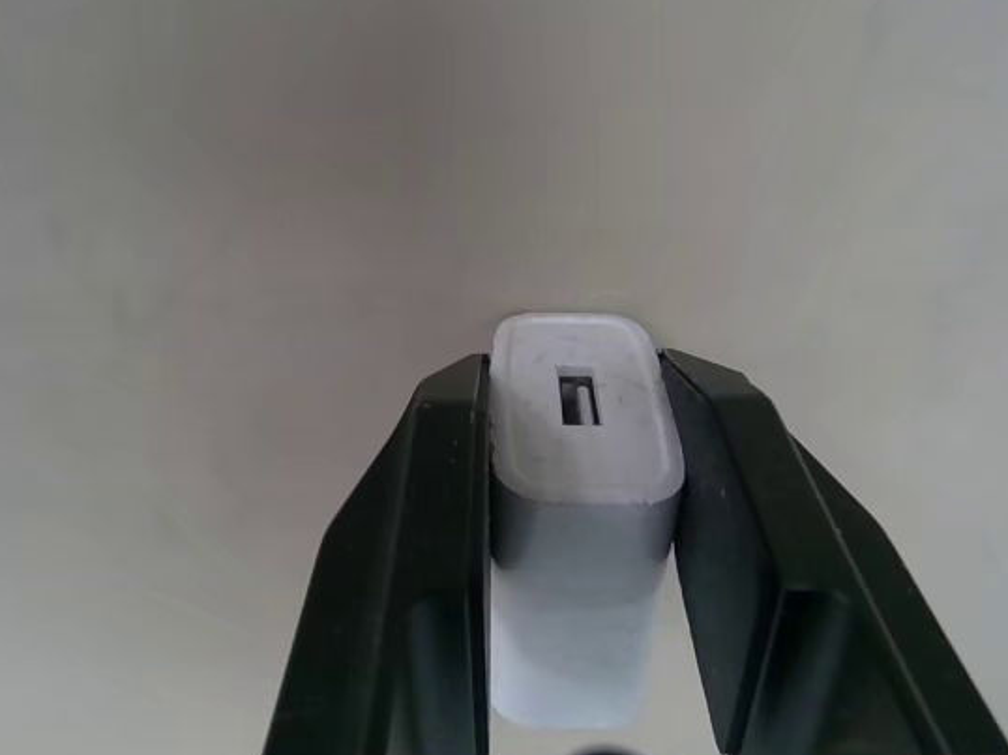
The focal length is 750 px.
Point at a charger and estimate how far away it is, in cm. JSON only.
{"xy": [583, 506], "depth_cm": 7.8}
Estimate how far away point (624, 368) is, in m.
0.094
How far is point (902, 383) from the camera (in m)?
0.112
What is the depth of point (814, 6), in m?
0.083
